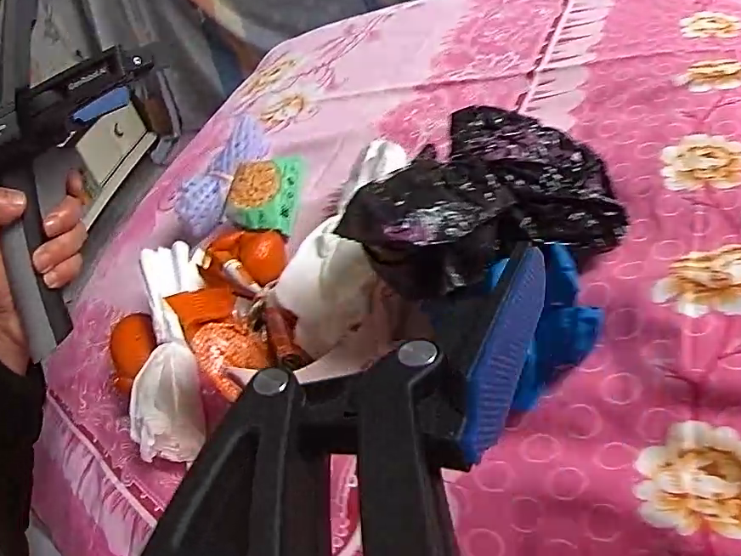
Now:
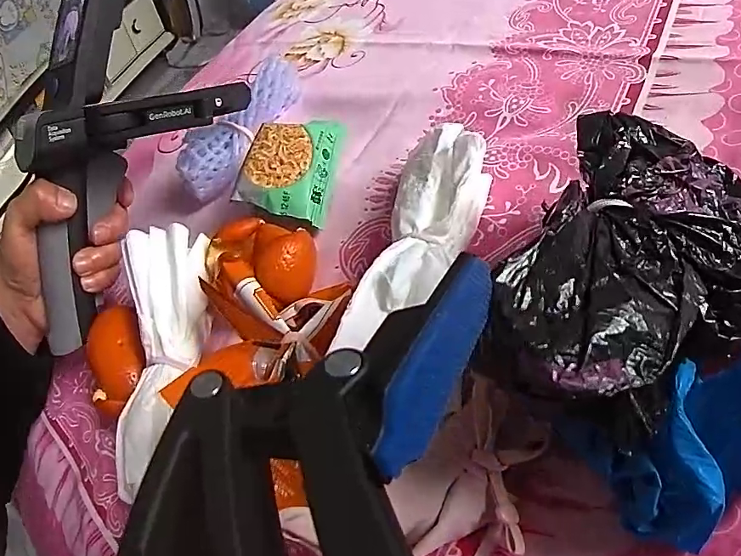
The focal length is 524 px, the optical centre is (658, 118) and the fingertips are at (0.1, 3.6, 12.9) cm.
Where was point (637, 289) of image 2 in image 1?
[454, 196]
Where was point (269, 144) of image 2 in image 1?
[246, 177]
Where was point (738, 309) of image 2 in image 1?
[550, 220]
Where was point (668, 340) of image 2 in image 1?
[471, 223]
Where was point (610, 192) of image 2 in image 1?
[459, 151]
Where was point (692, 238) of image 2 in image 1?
[517, 176]
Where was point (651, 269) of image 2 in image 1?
[472, 188]
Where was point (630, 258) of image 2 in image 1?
[456, 181]
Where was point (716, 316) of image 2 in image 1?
[535, 227]
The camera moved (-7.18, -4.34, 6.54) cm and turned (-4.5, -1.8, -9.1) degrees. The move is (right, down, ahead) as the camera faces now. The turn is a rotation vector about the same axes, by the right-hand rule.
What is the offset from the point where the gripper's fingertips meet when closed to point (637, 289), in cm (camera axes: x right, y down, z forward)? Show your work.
Same point in image 1: (454, 196)
Lens distortion: too large to triangulate
Depth by eye: about 13.3 cm
Right of the camera: about -0.6 cm
Down from the camera: about 4.5 cm
Offset = (right, down, depth) - fingertips = (-0.6, 4.5, 13.3) - (0.1, 3.6, 12.9) = (-0.7, 0.9, 0.4) cm
Would the fingertips close on that exact spot? yes
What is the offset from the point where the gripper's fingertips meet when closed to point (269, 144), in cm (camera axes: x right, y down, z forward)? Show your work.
Same point in image 1: (246, 177)
Lens distortion: too large to triangulate
Depth by eye: about 24.5 cm
Right of the camera: about -22.9 cm
Down from the camera: about 1.6 cm
Offset = (right, down, depth) - fingertips = (-22.9, 1.6, 24.5) - (0.1, 3.6, 12.9) = (-23.0, -2.0, 11.6) cm
Would the fingertips close on that exact spot? no
